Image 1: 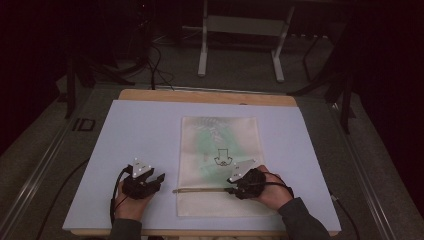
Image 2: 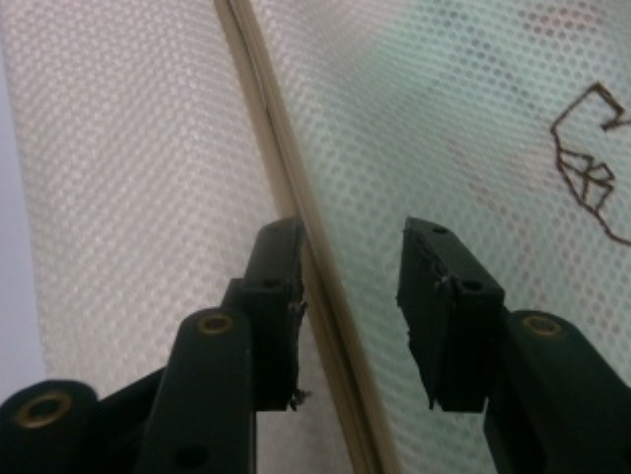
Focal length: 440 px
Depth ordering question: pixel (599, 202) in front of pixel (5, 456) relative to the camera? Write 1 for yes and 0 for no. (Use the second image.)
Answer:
0
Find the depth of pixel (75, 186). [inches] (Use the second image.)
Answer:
5.7
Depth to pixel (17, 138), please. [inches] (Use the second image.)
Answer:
5.9
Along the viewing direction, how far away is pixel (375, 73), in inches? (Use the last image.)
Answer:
6.6
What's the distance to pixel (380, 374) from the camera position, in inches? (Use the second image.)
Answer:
4.8
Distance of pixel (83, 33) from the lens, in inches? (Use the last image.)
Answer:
6.2
